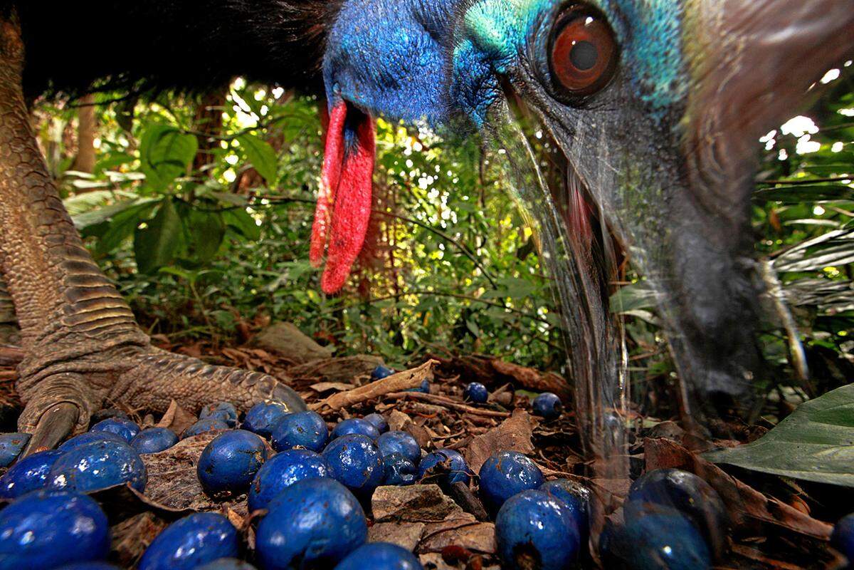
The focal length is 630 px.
Question: please estimate depth for the fallen twig at pixel (379, 387)
a. 34.7 cm b. 17.1 cm c. 70.1 cm d. 141.8 cm
Answer: a

Question: please estimate depth for the spot at (99, 347)
a. 12.0 cm b. 25.1 cm c. 17.3 cm d. 36.4 cm
Answer: d

Question: please estimate depth for the spot at (702, 324)
a. 15.9 cm b. 61.7 cm c. 31.4 cm d. 121.4 cm
Answer: a

Question: please estimate depth for the spot at (11, 226)
a. 36.2 cm b. 76.6 cm
Answer: a

Question: please estimate depth for the spot at (79, 278)
a. 37.7 cm b. 23.3 cm c. 98.7 cm d. 61.0 cm
Answer: a

Question: Give an estimate of the distance between the spot at (11, 226) and the fallen twig at pixel (379, 387).
a. 23.2 cm b. 90.8 cm c. 45.9 cm d. 179.8 cm
Answer: a

